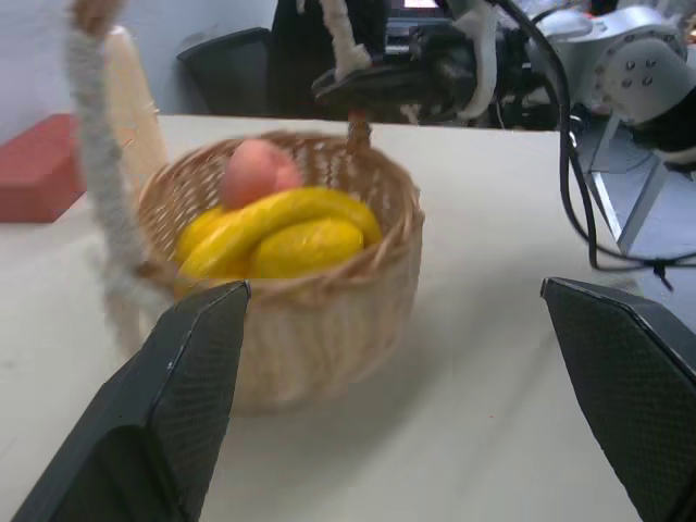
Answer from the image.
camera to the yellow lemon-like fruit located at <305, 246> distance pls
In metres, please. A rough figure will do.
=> About 0.26 metres.
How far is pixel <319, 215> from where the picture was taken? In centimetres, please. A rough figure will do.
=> Somewhere near 28 centimetres.
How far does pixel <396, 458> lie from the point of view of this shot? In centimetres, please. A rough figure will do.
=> 26 centimetres or so.
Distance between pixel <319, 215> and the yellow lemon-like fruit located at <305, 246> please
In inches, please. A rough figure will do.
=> It's about 1 inch.
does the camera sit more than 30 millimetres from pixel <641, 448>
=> yes
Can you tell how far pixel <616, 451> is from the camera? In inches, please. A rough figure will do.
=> 3 inches from the camera.
